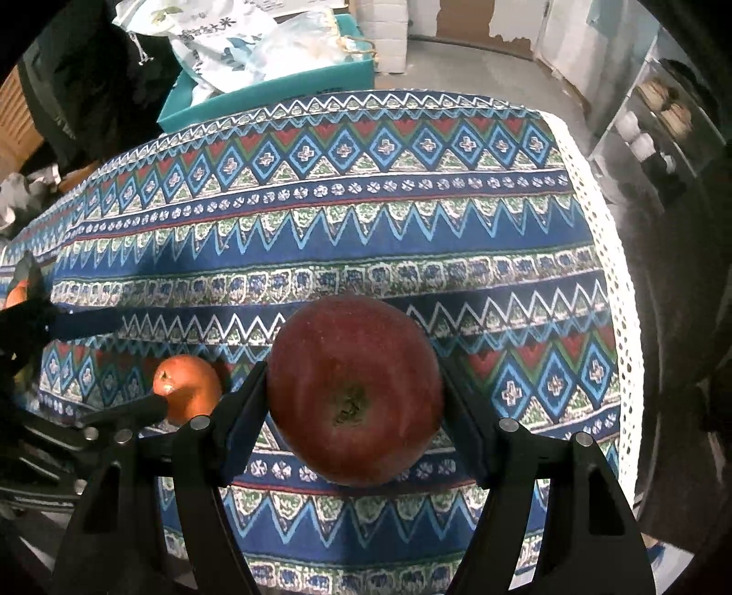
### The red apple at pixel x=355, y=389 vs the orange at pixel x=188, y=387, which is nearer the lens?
red apple

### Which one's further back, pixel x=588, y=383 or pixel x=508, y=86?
pixel x=508, y=86

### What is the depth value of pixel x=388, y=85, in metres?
0.806

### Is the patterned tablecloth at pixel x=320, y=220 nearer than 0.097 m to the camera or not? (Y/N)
N

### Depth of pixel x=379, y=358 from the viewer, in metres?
0.082

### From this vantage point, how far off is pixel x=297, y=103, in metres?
0.222

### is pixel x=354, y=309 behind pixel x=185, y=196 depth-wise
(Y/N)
N

